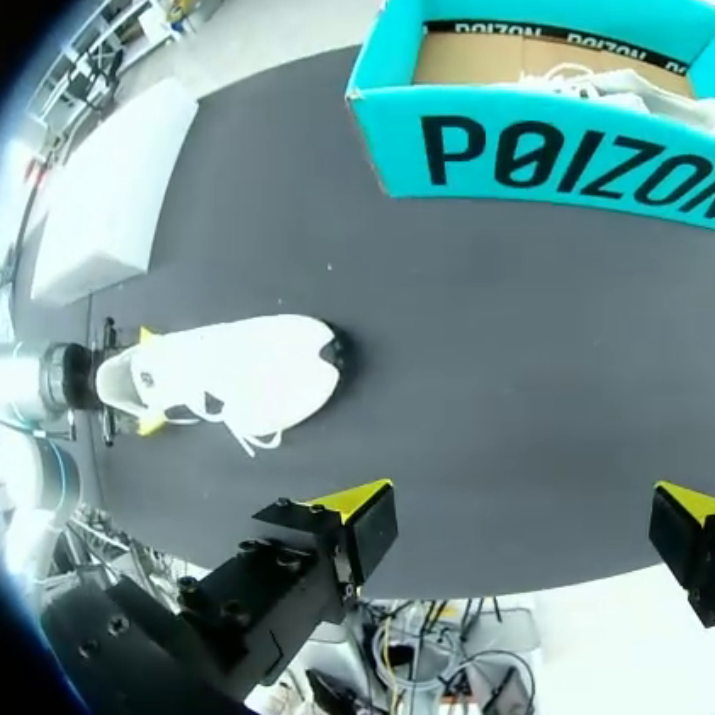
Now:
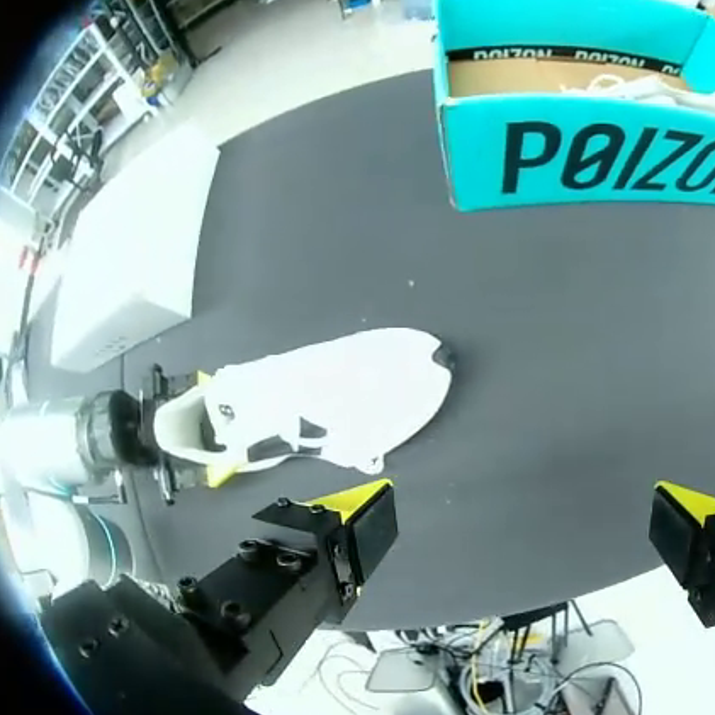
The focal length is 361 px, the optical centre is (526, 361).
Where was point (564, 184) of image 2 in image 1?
[499, 181]
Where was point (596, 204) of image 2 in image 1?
[540, 205]
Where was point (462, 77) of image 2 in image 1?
[437, 50]
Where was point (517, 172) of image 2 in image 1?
[443, 165]
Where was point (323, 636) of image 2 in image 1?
hidden
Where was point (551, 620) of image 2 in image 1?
[467, 599]
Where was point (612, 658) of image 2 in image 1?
[516, 648]
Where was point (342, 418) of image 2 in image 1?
[240, 394]
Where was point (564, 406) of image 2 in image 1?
[453, 418]
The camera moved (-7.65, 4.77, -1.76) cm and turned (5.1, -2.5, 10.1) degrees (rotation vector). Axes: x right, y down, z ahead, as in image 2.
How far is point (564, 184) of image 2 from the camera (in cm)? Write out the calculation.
In image 1: (499, 181)
Lens distortion: too large to triangulate
Estimated depth ≈ 33.5 cm
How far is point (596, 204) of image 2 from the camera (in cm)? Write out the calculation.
In image 1: (540, 205)
Lens distortion: too large to triangulate
Estimated depth ≈ 37.4 cm
